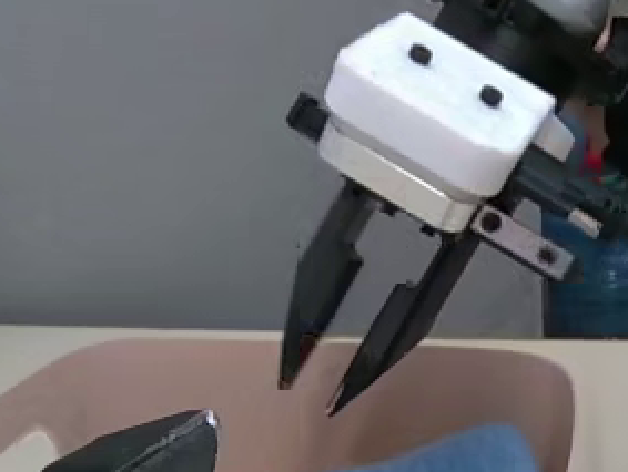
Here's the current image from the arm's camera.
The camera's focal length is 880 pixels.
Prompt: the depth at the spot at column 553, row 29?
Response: I'd say 10.2 in.

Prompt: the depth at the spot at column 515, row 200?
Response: I'd say 9.6 in.

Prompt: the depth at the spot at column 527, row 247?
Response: I'd say 9.7 in.

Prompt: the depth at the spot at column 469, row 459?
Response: I'd say 12.6 in.

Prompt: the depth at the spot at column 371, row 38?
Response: I'd say 9.1 in.

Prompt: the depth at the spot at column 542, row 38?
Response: I'd say 10.3 in.

